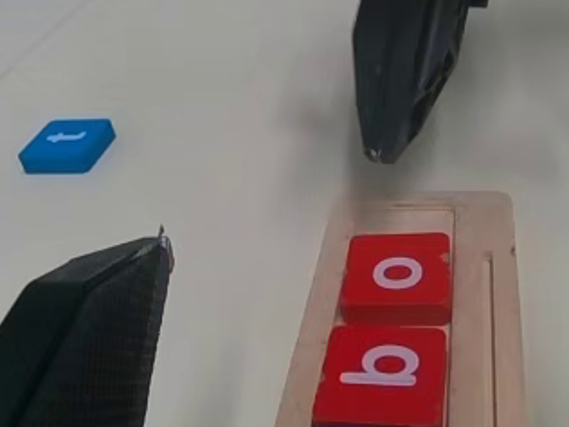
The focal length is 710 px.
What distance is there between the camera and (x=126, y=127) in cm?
35.9

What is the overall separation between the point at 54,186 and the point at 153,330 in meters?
0.241

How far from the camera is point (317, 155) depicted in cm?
30.4

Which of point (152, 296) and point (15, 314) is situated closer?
point (15, 314)

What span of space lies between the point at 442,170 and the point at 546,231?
54 millimetres

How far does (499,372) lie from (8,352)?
0.118 meters

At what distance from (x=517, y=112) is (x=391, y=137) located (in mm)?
116

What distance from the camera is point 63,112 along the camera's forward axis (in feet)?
1.269

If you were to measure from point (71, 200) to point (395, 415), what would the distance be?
0.207m

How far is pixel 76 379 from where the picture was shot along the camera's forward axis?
0.244 feet

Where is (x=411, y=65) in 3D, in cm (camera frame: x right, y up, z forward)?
(3.9, 4.5, 21.3)

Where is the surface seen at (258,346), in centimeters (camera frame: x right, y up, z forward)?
(-0.8, -4.2, 22.3)

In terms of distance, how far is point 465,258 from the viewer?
19.0 centimetres

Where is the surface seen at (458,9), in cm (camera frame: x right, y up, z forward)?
(5.7, 6.7, 22.7)

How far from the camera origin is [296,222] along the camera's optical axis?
269mm

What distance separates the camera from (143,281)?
0.097m

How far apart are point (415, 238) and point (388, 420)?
0.061 metres

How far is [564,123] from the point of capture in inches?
11.44

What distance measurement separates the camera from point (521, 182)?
263 millimetres
